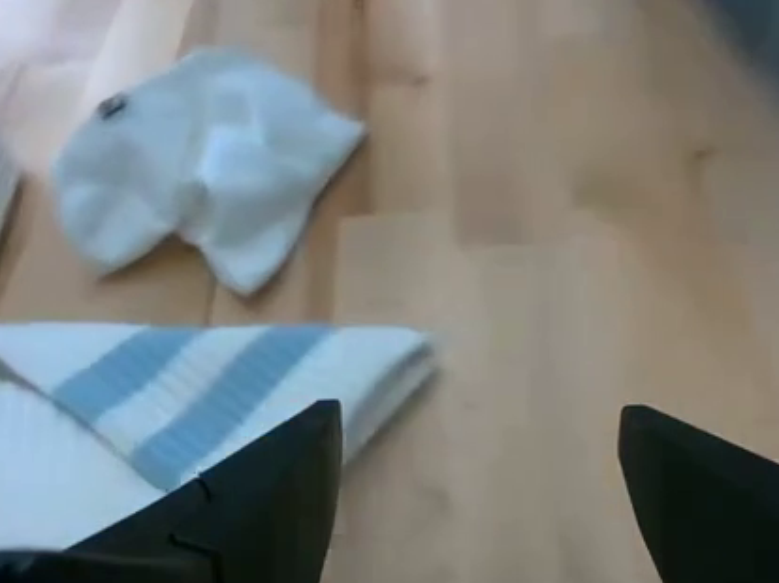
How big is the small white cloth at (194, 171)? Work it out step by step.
Actual size ≈ 8.9 cm
Opposite edges: (140, 256), (264, 61)
Size in the image = √((264 − 140)² + (256 − 61)²) = 231 px
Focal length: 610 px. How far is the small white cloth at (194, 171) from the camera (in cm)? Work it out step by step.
Distance = focal length × actual size ÷ size in the image = 610 × 8.9 ÷ 231 = 23.5 cm
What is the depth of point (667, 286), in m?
0.215
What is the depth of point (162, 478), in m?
0.163
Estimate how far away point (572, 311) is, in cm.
21.4
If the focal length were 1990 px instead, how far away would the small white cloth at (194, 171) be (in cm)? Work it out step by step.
Distance = focal length × actual size ÷ size in the image = 1990 × 8.9 ÷ 231 = 76.7 cm
